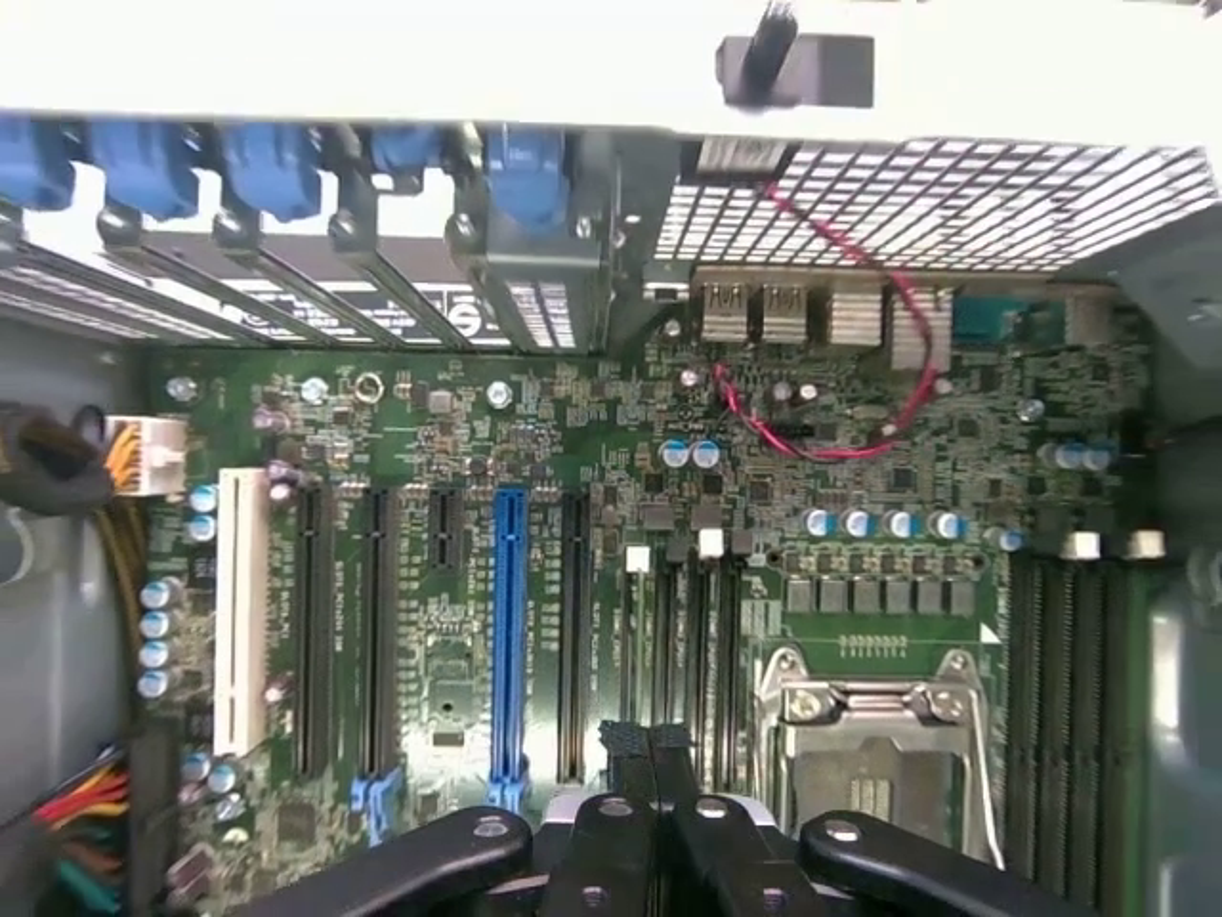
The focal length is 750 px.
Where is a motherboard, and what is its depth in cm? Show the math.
Pixel: (430, 564)
Edges: (147, 623), (1108, 561)
Size in the image = √((1108 − 147)² + (623 − 561)²) = 963 px
Physical size ≈ 30.1 cm
Depth = focal length × physical size / size in the image = 750 × 30.1 / 963 = 23.4 cm
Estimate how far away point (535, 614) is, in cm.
23.9
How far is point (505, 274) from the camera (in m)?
0.139
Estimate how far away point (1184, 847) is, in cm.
23.0
